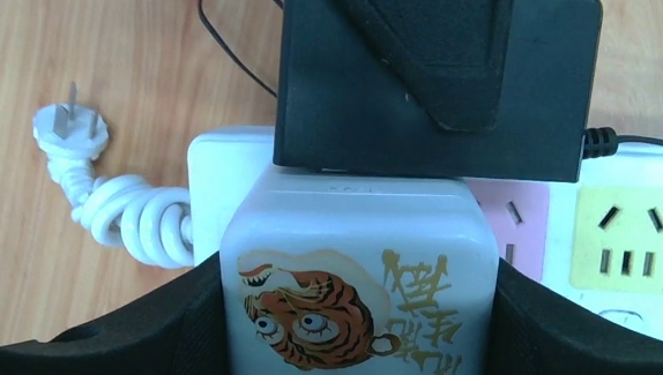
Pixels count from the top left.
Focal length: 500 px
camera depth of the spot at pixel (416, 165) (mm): 112
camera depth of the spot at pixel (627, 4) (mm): 194
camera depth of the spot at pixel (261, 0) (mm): 240
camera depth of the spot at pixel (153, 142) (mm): 251
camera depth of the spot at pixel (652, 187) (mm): 143
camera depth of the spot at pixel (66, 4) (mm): 271
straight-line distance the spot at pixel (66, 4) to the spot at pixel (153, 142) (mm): 94
